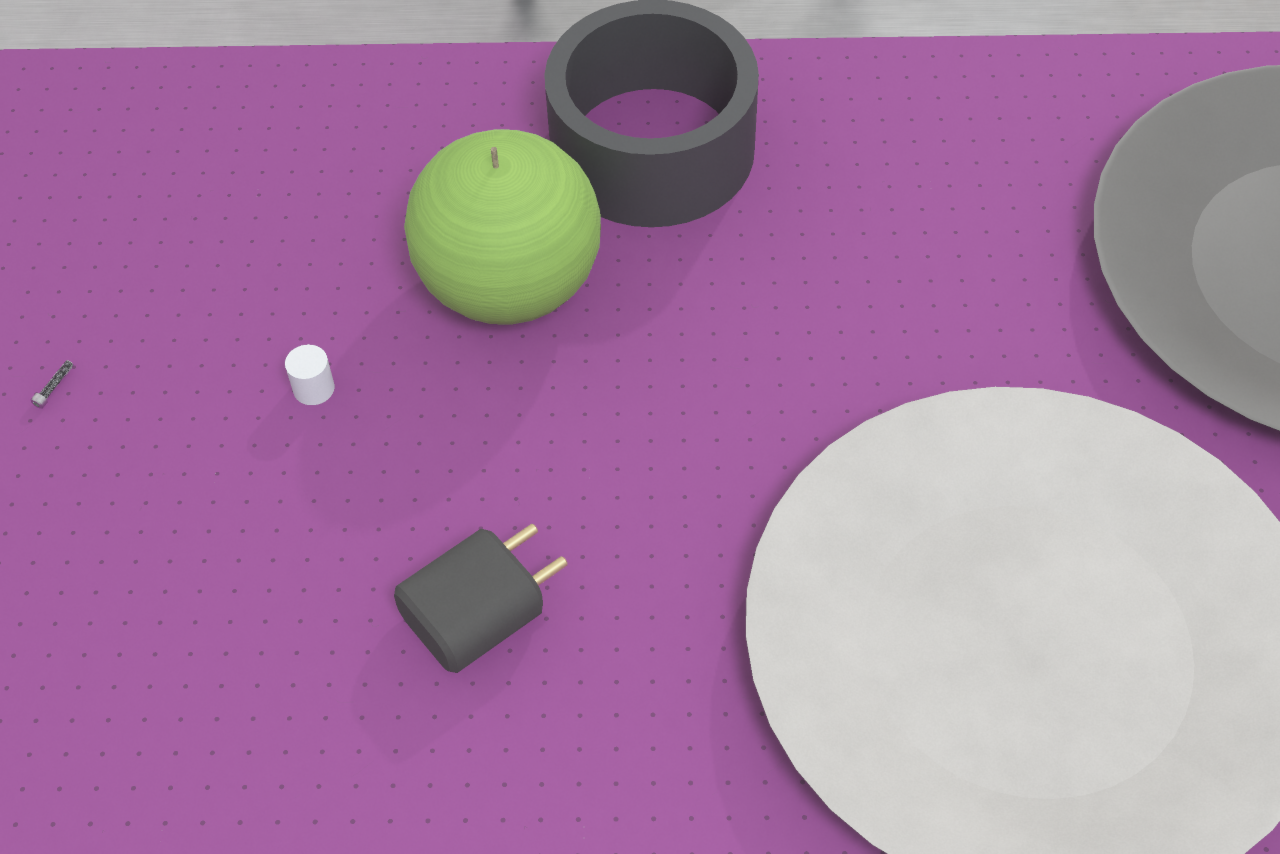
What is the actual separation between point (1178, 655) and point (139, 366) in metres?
0.44

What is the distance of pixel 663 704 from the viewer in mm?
683

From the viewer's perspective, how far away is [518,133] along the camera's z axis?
752 millimetres

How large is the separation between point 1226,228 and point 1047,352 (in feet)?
0.35

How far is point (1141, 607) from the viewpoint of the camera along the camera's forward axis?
0.70 m

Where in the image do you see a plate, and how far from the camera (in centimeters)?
(1024, 632), 69.3 centimeters

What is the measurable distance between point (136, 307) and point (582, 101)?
0.730 feet

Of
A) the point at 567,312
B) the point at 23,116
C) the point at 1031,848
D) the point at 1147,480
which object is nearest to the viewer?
the point at 1031,848

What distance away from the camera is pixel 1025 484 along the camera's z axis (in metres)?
0.73

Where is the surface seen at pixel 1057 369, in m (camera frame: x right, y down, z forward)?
(0.176, -0.024, 0.766)

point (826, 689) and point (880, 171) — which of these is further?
point (880, 171)

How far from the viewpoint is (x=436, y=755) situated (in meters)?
0.67

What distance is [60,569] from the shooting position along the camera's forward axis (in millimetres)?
719

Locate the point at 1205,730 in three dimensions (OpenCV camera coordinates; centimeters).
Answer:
(20.8, 11.1, 66.6)

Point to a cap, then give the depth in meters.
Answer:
(309,374), 0.747 meters

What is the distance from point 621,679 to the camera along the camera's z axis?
0.69 m

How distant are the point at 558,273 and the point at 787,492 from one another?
0.13 m

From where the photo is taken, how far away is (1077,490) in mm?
723

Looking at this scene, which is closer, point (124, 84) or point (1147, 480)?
point (1147, 480)
